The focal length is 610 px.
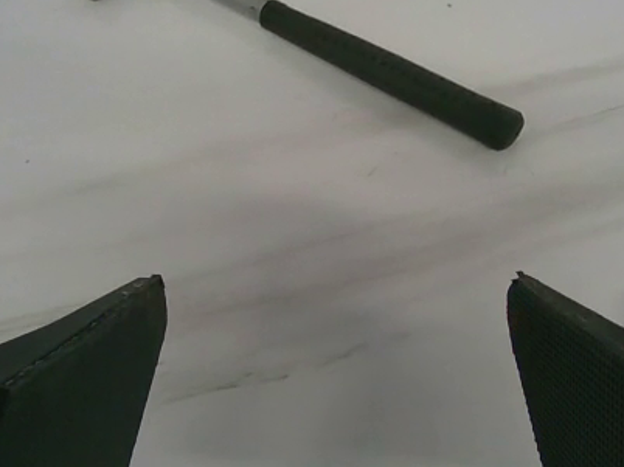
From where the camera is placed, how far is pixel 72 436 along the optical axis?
105 mm

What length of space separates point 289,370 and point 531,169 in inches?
4.96

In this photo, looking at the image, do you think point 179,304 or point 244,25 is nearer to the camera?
point 179,304

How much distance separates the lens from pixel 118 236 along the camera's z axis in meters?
0.251

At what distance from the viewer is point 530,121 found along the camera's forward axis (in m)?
0.256

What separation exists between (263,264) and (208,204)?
38 mm

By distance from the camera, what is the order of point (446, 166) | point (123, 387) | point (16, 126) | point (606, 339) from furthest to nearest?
point (16, 126), point (446, 166), point (123, 387), point (606, 339)

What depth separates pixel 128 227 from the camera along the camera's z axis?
0.830 feet

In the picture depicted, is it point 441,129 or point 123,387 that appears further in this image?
point 441,129

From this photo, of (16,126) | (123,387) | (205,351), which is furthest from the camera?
(16,126)

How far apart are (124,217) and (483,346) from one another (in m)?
0.152

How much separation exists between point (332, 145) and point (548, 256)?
0.327ft

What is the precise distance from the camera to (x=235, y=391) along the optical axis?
21.4cm

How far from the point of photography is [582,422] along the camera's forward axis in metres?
0.105

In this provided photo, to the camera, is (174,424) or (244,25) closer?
(174,424)

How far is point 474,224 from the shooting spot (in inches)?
9.27

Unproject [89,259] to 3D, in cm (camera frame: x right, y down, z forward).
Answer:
(-8.9, 1.0, 24.8)

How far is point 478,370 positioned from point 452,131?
10.4 cm

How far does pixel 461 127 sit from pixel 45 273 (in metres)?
0.179

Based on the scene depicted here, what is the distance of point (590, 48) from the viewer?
271 mm

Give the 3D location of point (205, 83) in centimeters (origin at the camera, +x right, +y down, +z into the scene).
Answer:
(-5.0, -7.2, 28.8)

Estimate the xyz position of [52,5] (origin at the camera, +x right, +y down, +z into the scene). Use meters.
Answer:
(-0.141, -0.124, 0.329)

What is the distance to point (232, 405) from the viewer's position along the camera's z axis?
212 mm
